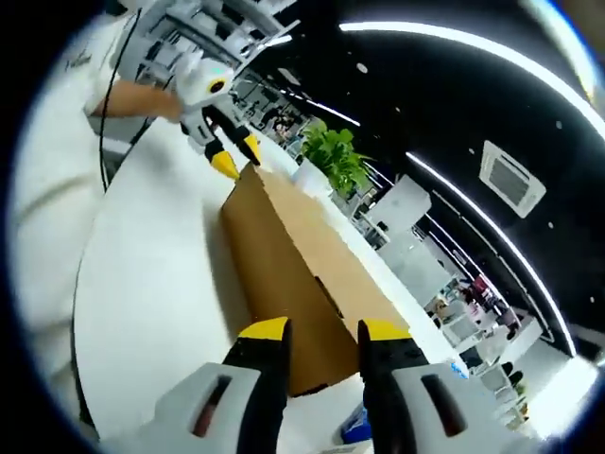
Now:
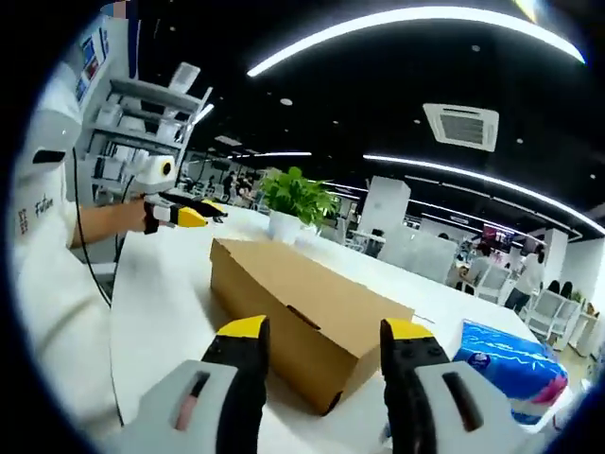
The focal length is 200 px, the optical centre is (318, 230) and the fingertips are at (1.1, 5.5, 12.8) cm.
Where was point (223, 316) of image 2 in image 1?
[224, 247]
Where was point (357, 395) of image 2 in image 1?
[333, 388]
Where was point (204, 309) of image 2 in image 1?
[206, 231]
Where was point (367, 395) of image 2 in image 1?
[340, 390]
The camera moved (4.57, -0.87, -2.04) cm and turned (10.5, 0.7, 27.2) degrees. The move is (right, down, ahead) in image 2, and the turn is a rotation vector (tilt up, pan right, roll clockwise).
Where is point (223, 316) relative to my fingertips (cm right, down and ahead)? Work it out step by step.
Same point in image 1: (224, 247)
Lens distortion: too large to triangulate
Depth by eye ~ 24.9 cm
Right of the camera ~ -14.0 cm
Down from the camera ~ 12.7 cm
From the fingertips = (right, down, depth) - fingertips = (-14.0, 12.7, 24.9) - (1.1, 5.5, 12.8) = (-15.1, 7.2, 12.1) cm
Between the fingers? no
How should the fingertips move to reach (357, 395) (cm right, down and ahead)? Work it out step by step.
Same point in image 1: (333, 388)
Lens distortion: too large to triangulate
Depth by eye ~ 16.5 cm
Right of the camera ~ 4.4 cm
Down from the camera ~ 18.9 cm
From the fingertips = (right, down, depth) - fingertips = (4.4, 18.9, 16.5) - (1.1, 5.5, 12.8) = (3.3, 13.4, 3.7) cm
Between the fingers? no
